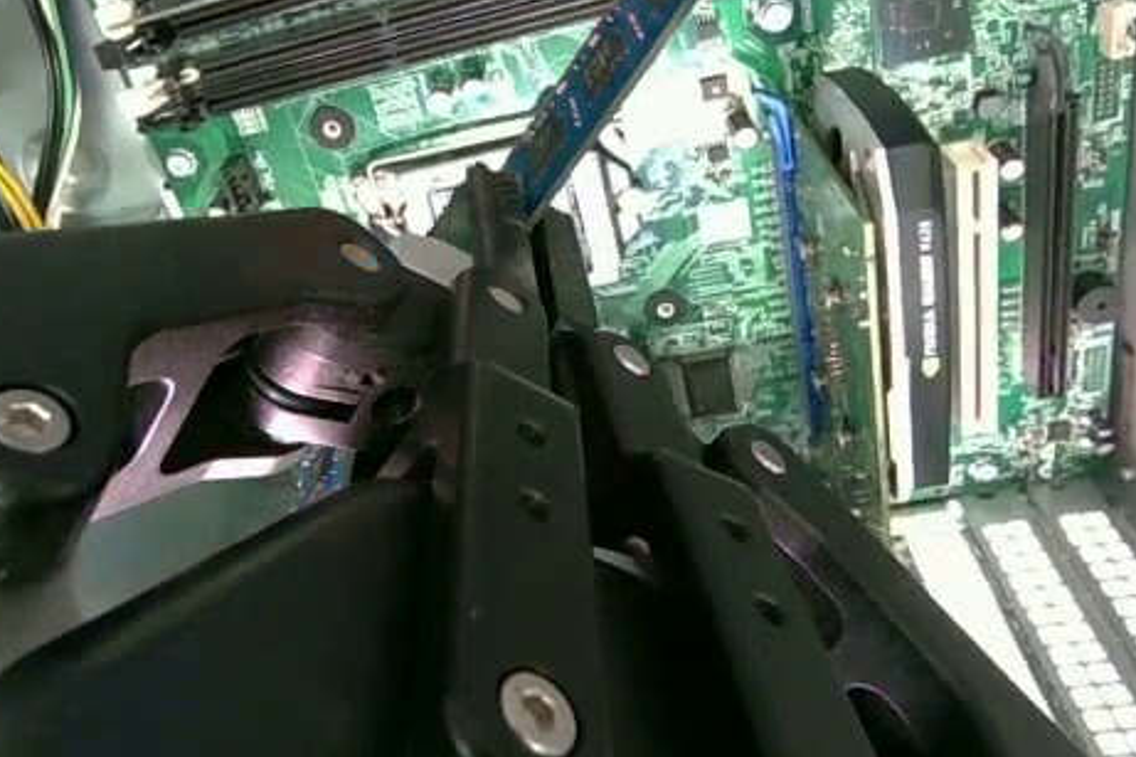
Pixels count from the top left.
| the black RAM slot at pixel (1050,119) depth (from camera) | 22.9 centimetres |
